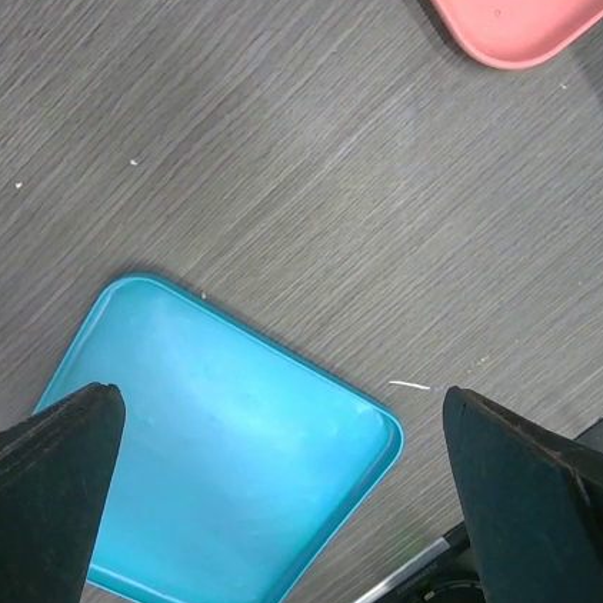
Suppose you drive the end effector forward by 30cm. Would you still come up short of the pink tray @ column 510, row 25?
no
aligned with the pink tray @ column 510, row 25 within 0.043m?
no
